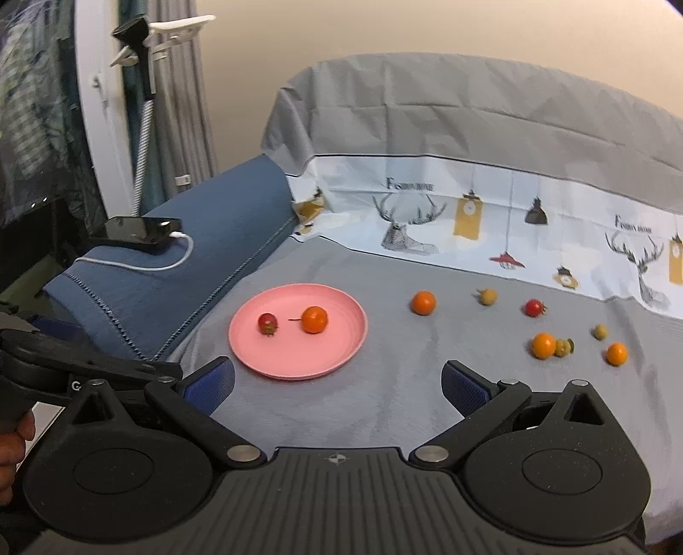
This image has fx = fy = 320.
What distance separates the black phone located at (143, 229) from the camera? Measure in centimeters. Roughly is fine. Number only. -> 41
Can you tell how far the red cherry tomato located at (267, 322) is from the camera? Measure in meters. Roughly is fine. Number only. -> 0.46
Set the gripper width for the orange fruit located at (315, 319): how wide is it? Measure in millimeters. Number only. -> 40
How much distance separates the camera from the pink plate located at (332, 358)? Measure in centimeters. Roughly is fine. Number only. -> 43
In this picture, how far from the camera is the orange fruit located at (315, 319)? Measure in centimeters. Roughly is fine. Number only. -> 46
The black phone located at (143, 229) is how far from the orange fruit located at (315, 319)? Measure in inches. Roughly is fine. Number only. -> 12
